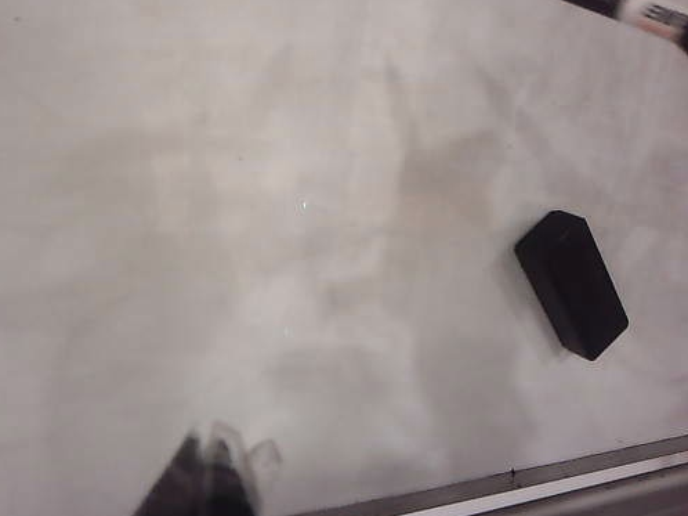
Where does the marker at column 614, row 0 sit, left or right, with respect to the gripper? Right
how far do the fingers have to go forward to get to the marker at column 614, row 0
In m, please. 0.225m
